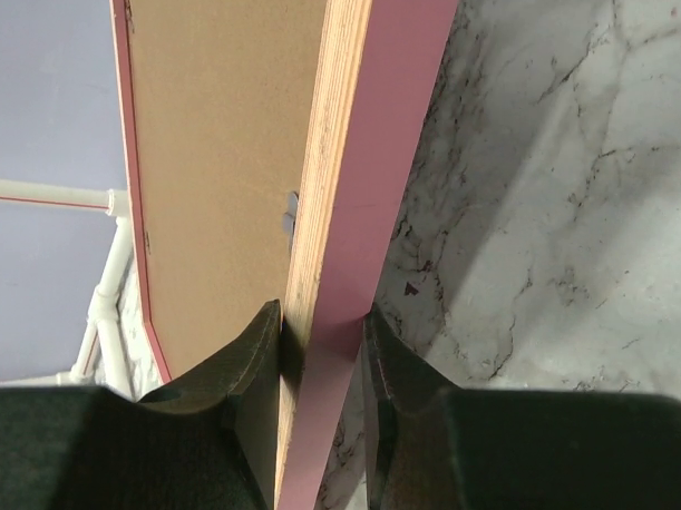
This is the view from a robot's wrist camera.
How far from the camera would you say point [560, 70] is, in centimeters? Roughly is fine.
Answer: 18 centimeters.
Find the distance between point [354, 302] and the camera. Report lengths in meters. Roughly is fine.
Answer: 0.12 meters.
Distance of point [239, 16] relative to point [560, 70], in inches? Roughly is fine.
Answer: 5 inches.
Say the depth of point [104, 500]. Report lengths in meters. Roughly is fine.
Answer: 0.04 meters.
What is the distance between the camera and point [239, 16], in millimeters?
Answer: 157 millimeters.
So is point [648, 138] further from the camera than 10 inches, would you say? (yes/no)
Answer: No.
